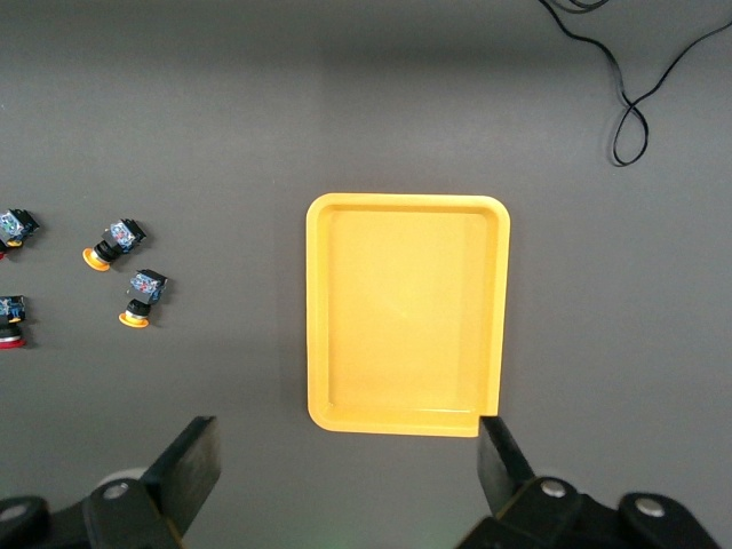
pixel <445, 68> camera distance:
58 centimeters
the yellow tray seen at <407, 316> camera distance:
63 centimeters
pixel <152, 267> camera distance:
64 centimeters
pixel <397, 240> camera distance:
61 centimeters
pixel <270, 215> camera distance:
62 centimeters
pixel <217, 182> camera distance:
62 centimeters
